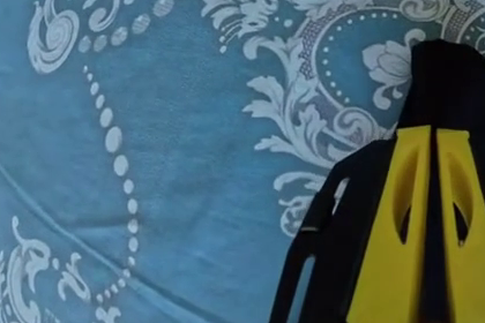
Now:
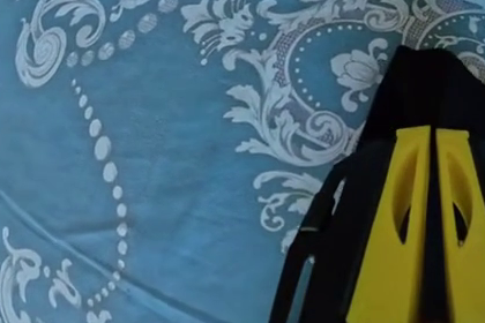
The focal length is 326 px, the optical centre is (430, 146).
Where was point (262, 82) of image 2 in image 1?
[286, 73]
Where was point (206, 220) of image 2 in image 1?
[221, 221]
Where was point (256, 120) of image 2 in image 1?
[279, 115]
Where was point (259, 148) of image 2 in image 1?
[281, 146]
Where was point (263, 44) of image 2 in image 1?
[288, 31]
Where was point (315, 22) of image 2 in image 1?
[346, 9]
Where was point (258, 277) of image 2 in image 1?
[276, 283]
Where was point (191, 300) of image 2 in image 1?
[204, 303]
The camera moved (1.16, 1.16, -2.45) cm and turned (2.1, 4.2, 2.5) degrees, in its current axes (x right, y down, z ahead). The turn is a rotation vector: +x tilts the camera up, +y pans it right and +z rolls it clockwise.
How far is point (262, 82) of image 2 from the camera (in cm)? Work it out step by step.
Match in image 1: (286, 73)
Lens distortion: too large to triangulate
Depth ~ 25.1 cm
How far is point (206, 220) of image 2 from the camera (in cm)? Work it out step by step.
Match in image 1: (221, 221)
Lens distortion: too large to triangulate
Depth ~ 22.4 cm
